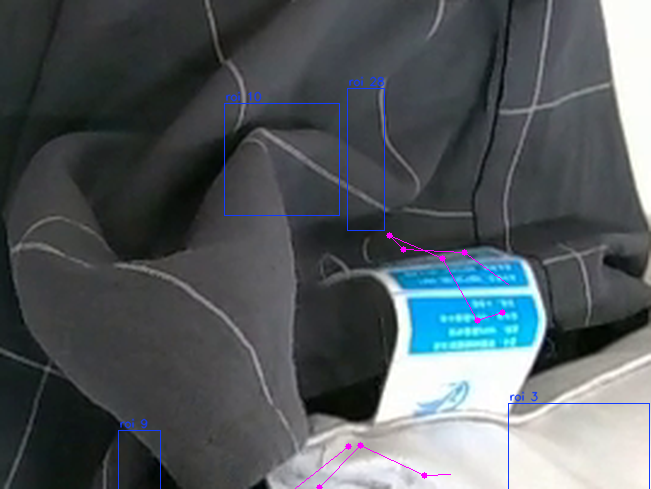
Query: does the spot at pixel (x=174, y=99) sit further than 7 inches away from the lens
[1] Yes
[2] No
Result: [1]
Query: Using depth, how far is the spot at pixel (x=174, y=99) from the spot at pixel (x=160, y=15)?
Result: 0.8 inches
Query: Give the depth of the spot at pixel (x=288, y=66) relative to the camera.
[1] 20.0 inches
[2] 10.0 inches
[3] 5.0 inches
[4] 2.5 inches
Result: [2]
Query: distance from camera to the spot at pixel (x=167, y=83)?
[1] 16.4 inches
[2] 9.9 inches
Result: [2]
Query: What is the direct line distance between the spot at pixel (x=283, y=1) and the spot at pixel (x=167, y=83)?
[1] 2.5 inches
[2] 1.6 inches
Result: [2]
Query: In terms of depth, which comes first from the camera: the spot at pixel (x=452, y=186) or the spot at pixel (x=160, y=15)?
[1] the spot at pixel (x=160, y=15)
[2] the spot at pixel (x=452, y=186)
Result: [1]
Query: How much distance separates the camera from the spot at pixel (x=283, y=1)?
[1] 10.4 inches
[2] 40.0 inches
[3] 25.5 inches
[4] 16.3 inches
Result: [1]
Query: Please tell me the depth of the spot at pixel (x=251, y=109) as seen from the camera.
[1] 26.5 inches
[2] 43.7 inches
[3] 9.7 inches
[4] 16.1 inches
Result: [3]
